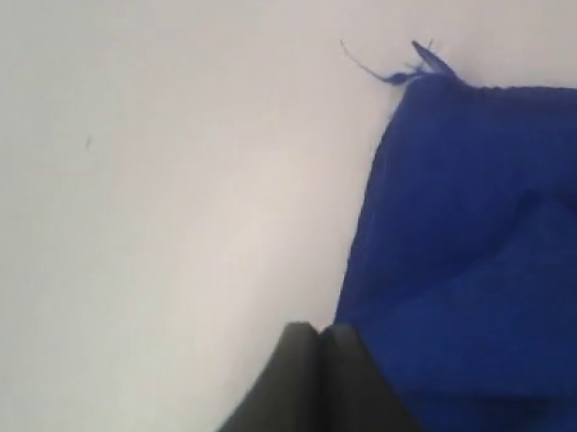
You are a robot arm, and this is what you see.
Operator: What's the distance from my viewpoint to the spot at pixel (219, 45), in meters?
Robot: 0.292 meters
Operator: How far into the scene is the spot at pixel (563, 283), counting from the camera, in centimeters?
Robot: 20.8 centimeters
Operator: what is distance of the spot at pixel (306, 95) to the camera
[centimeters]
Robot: 27.0 centimeters
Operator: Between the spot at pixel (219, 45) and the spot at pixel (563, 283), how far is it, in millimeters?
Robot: 181 millimeters
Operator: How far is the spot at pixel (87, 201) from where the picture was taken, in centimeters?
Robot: 29.9 centimeters
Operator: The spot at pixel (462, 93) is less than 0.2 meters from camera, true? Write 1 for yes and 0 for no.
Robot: 0
